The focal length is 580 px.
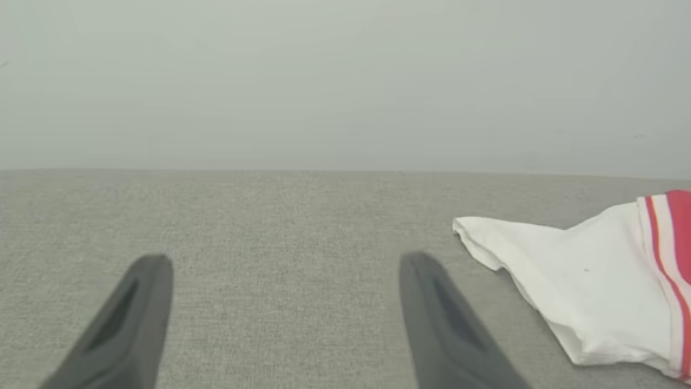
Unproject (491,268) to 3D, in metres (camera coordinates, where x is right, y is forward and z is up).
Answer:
(0.086, 0.343, -0.043)

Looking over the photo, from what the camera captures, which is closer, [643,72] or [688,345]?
[688,345]

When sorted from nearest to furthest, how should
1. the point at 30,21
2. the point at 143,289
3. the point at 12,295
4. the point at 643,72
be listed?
the point at 143,289, the point at 12,295, the point at 30,21, the point at 643,72

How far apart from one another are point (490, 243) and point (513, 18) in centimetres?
32.3

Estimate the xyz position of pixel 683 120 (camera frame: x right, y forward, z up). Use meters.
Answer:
(0.372, 0.655, 0.081)

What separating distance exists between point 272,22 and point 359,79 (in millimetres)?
106

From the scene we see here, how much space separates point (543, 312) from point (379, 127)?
1.226ft

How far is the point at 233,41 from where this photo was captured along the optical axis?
1.919 feet

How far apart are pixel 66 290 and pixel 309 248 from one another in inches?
5.58

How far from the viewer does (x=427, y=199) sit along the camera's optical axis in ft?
1.41

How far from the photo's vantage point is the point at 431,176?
47.5cm

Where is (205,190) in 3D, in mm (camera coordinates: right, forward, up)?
(-107, 435, 4)

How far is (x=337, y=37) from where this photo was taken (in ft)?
1.94

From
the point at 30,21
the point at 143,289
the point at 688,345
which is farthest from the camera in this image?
the point at 30,21

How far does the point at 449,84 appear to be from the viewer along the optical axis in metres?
0.62

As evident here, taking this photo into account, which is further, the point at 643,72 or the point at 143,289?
the point at 643,72

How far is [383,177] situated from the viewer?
0.47 meters

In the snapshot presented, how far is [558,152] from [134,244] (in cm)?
49.1

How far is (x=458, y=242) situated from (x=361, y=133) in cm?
28.8

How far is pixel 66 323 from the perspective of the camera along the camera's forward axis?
0.28m

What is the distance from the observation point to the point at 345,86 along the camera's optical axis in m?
0.61

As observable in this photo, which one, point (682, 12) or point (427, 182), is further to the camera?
point (682, 12)

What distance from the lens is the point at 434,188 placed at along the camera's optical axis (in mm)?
451
